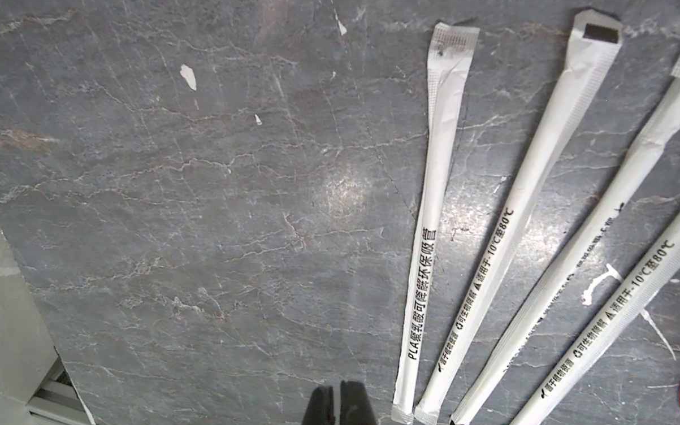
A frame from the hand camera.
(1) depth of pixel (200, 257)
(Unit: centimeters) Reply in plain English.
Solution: About 22.4 cm from the camera.
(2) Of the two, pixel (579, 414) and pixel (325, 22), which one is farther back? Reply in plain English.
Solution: pixel (579, 414)
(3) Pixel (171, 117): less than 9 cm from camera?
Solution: no
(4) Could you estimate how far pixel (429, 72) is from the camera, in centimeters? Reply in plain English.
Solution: Close to 13.8 cm.
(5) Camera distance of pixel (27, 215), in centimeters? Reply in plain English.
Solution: Around 23.7 cm.
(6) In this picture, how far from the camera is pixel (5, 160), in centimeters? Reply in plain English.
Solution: I'd estimate 21.4 cm.
